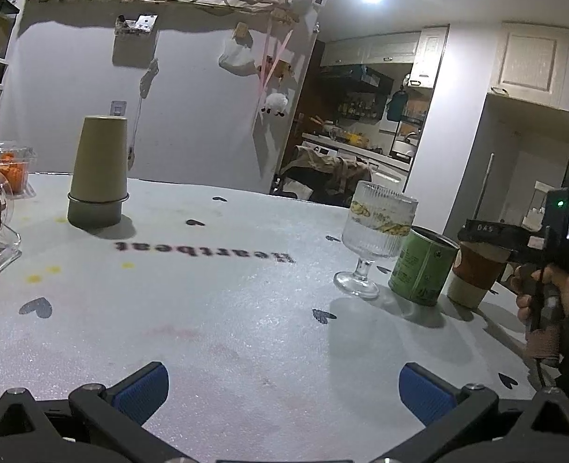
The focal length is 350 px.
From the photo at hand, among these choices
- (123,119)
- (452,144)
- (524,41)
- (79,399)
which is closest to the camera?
(79,399)

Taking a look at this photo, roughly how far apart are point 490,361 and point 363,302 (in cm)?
16.1

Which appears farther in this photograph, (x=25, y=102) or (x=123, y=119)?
(x=25, y=102)

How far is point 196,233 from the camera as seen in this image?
0.444 m

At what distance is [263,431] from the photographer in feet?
0.559

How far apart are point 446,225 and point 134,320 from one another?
1.885 metres

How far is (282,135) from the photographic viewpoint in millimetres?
1359

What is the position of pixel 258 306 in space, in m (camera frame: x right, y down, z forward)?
(-0.023, 0.067, 0.307)

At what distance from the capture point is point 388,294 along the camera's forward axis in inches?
16.34

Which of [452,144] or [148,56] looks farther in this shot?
[452,144]

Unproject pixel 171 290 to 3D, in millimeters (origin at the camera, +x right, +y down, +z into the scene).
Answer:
(-100, 50, 294)

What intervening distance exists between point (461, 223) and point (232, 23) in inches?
62.11

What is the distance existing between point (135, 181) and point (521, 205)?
7.052ft

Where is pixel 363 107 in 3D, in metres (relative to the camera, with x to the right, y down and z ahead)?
(0.783, -1.262, 3.297)

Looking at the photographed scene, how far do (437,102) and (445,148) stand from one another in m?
0.324

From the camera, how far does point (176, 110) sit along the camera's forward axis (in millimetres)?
1169

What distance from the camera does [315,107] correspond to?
355.8 cm

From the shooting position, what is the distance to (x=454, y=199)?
70.11 inches

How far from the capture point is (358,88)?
3213 mm

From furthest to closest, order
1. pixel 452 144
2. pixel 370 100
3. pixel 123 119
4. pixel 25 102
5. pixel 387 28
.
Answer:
pixel 370 100 → pixel 387 28 → pixel 452 144 → pixel 25 102 → pixel 123 119

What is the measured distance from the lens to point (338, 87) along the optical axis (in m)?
3.540

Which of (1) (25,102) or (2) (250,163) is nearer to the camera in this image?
(1) (25,102)

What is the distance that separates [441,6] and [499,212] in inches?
53.70
